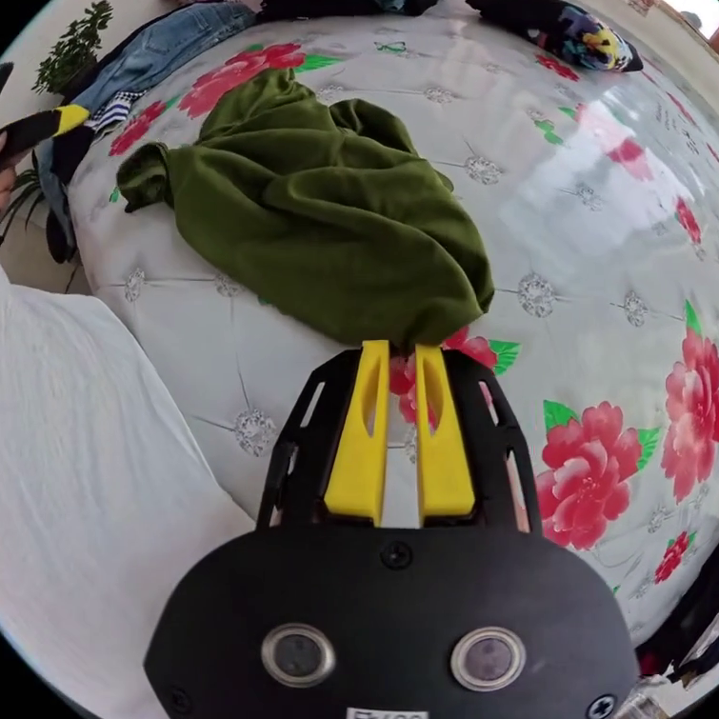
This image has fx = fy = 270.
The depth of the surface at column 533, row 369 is 7.9in.
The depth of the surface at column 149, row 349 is 9.3in.
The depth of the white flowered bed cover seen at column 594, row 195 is 8.0in.
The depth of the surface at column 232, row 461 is 8.4in.
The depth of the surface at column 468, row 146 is 8.6in.
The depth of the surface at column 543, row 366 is 7.8in.
